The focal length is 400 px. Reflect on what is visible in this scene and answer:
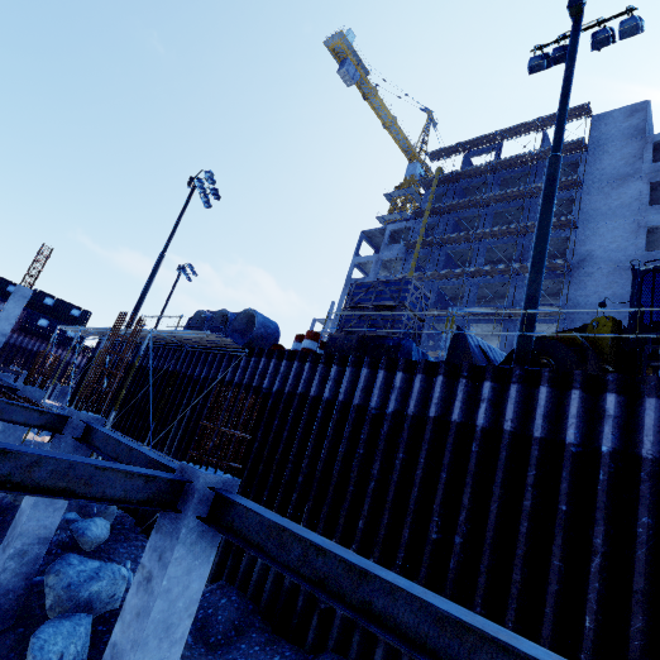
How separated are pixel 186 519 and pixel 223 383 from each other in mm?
8980

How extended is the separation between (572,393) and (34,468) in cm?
755

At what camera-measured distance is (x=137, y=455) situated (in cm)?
671

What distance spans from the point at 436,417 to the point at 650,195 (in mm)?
36320

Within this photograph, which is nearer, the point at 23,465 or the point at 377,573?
the point at 377,573

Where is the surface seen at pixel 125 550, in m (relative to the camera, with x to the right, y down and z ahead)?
(-5.79, 6.27, 11.50)

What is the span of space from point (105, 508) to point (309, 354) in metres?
7.82

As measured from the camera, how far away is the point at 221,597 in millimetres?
9093

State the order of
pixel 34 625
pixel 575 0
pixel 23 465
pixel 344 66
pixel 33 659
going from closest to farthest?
pixel 23 465 → pixel 33 659 → pixel 34 625 → pixel 575 0 → pixel 344 66

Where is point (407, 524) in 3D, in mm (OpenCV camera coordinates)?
(1481, 3690, 7644)

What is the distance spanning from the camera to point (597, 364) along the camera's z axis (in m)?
9.98

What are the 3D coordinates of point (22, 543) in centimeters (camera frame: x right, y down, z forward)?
(-588, 408, 777)

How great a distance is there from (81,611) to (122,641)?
405 centimetres

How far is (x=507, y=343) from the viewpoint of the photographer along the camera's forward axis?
32725 mm

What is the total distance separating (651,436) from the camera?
5.91 meters

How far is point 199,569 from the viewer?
16.4 feet

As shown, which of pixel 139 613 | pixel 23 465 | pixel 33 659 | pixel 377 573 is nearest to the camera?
pixel 377 573

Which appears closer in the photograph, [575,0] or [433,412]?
[433,412]

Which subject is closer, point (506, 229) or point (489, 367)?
point (489, 367)

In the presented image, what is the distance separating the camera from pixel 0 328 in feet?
63.3

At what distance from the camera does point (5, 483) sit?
3.82 metres

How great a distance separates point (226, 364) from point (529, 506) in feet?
33.0

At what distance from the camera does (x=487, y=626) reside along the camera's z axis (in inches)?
110
